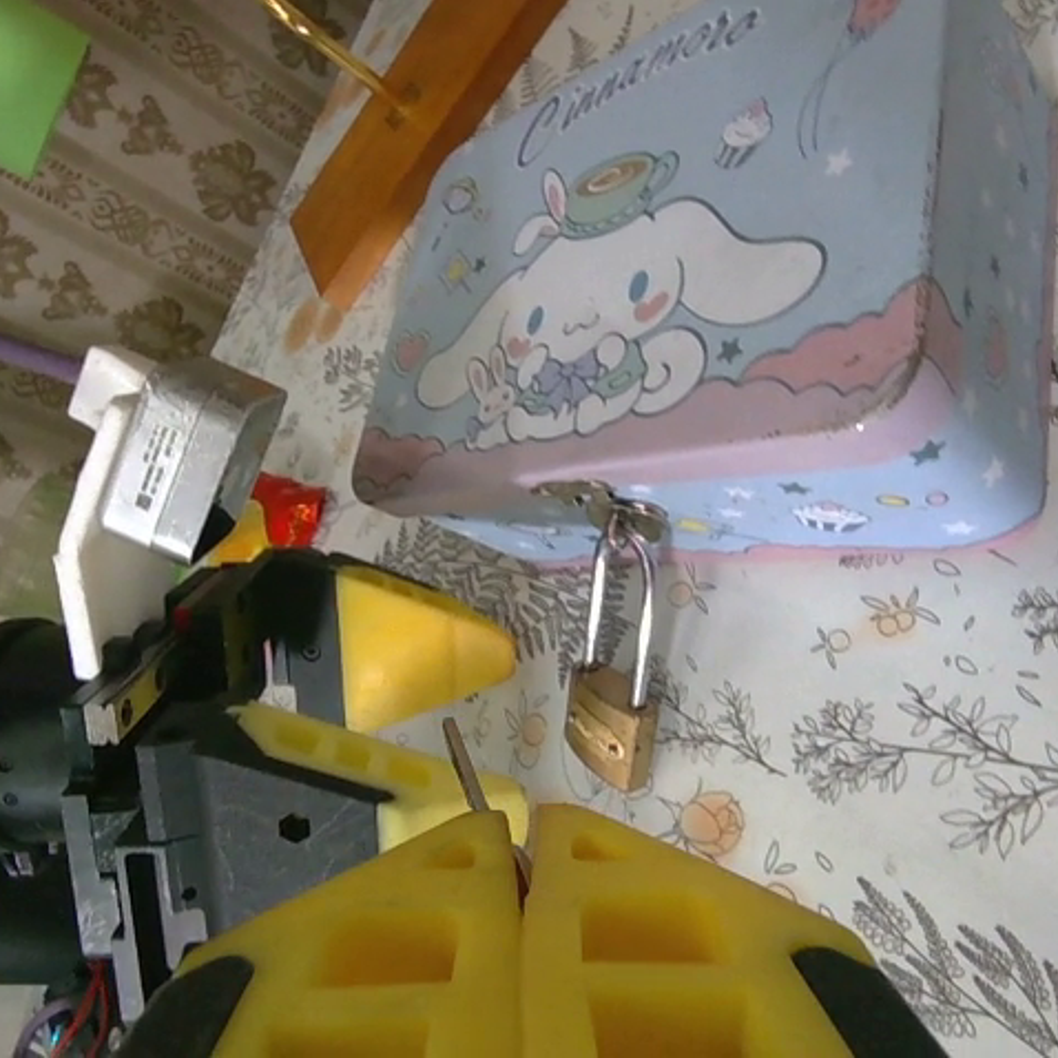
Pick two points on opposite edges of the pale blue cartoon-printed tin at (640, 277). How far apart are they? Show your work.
Physical size ~ 17.8 cm
Opposite edges: (410, 277), (1048, 277)
Apparent size = 1048 - 410 = 638 px
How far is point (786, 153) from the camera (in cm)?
18.0
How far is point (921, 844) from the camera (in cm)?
18.6
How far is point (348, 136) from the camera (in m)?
0.541
